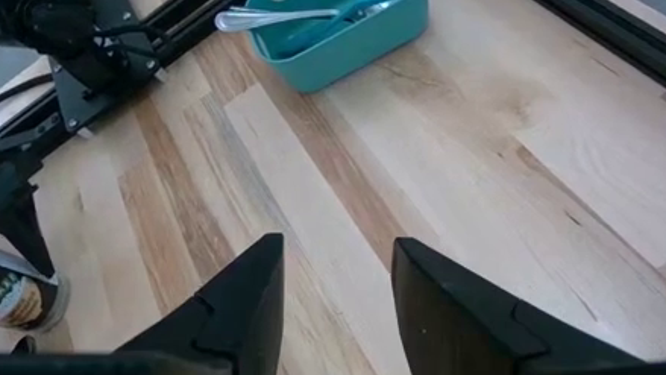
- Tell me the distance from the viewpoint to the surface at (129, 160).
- 0.489m.
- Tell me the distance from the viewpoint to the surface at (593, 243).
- 0.320m.
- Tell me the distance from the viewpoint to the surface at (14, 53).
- 2.189m.
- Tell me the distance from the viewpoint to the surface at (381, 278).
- 0.354m.
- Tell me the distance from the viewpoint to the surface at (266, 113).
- 0.456m.
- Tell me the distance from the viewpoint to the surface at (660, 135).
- 0.335m.
